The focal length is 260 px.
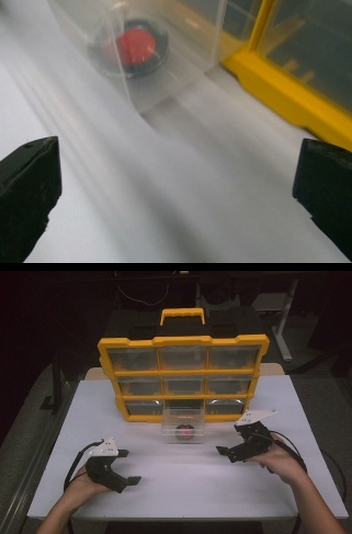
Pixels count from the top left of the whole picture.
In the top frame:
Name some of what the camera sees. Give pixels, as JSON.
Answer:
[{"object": "red-and-black disc", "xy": [134, 46]}]

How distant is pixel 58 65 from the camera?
0.745ft

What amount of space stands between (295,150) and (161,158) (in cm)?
9.5

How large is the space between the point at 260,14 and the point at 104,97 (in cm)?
12.8

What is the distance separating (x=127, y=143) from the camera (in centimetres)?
18.9

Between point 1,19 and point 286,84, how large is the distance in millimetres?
283

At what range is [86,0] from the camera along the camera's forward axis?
274 millimetres

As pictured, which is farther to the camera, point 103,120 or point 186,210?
point 103,120

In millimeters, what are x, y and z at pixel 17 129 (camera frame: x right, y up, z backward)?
(-122, 1, -192)

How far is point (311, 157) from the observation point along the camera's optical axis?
0.088 meters

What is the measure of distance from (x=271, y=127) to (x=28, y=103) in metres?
0.193

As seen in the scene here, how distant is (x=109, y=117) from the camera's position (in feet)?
0.657

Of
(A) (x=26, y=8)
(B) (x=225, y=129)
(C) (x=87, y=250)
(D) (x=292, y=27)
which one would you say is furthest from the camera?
(A) (x=26, y=8)

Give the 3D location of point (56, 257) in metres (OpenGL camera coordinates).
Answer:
(-0.071, -0.075, -0.149)

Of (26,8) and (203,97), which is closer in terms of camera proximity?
(203,97)

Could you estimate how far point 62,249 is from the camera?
5.97 inches

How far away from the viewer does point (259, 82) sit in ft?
0.658

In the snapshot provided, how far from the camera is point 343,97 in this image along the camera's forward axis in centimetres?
17.5
